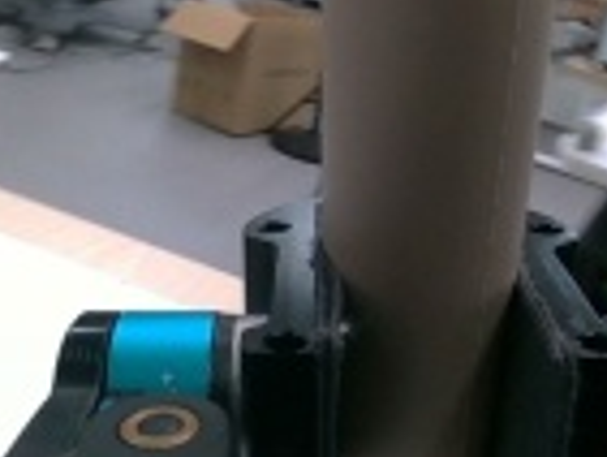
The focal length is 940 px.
Let me know how far beyond pixel <346, 148> pixel <49, 40> sits along the viewing direction.

The extra depth of pixel <49, 40> over pixel <346, 148> is 11.5 feet.

Could you check which is nearer to the camera, pixel <213, 28> or pixel <148, 256>?

Between pixel <213, 28> and pixel <148, 256>, the one more in the foreground is pixel <148, 256>.

Calculate the distance from pixel <213, 28> to pixel <148, 256>.

Measured in 3D, the distance from pixel <213, 28> to pixel <148, 256> is 7.8 feet.

